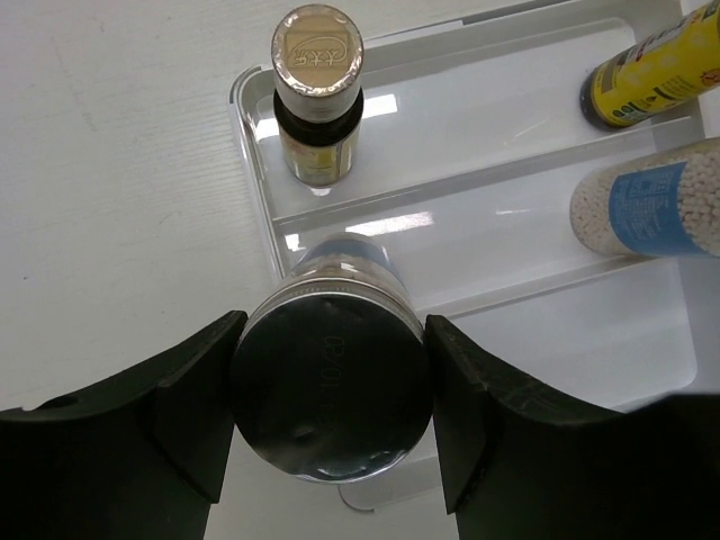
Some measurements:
Estimate the camera's range to the spot at pixel 38,171.
=> Roughly 287 mm
If I'm looking through this camera, how far away is the tan cap at pixel 317,91?
=> Roughly 133 mm
Depth reading at the spot at pixel 642,209?
=> Roughly 229 mm
between the blue label at pixel 653,207 and the whitish silver-lidded cylinder at pixel 332,388 which is further from camera
=> The blue label
For my depth test, please say which of the spot at pixel 141,284 and the spot at pixel 152,491 is the farther object.
=> The spot at pixel 141,284
